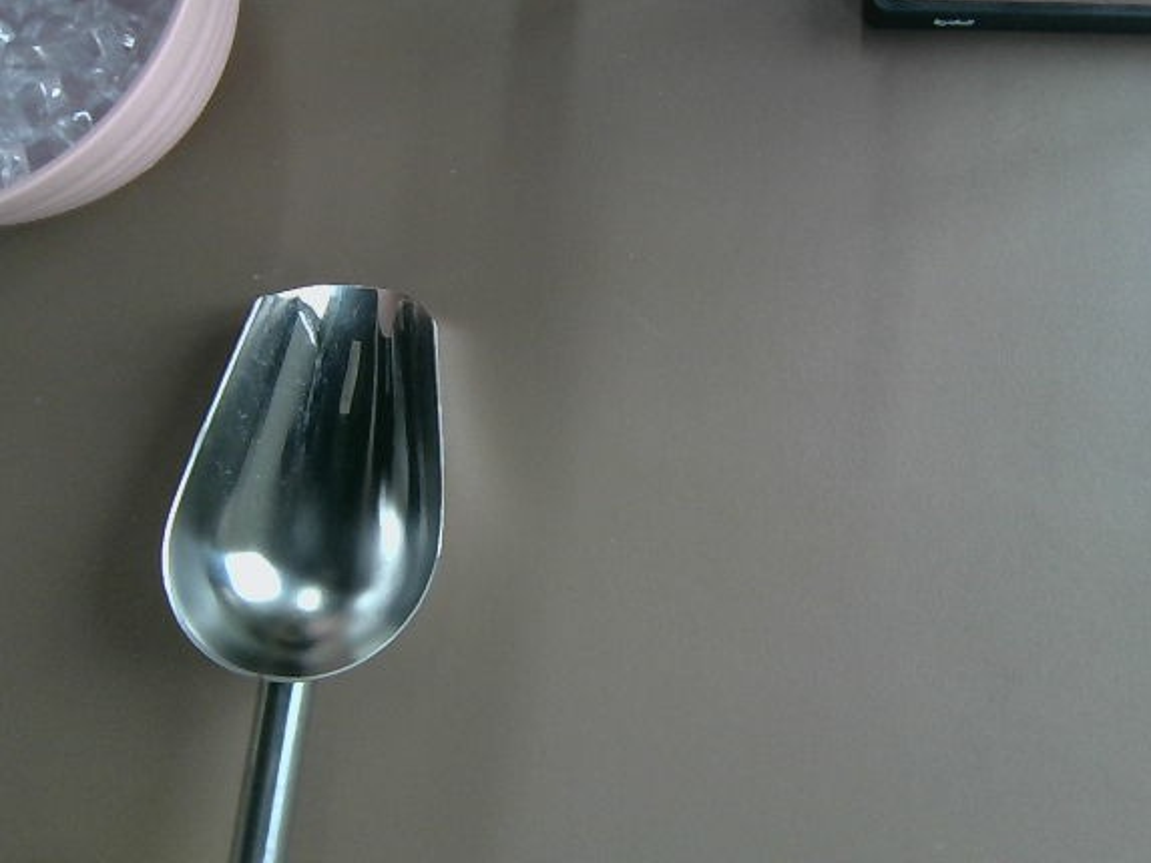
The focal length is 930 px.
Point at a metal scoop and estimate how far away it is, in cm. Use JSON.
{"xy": [312, 482], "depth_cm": 34.9}
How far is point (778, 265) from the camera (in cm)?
37.3
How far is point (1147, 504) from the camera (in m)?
0.367
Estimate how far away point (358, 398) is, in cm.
35.6
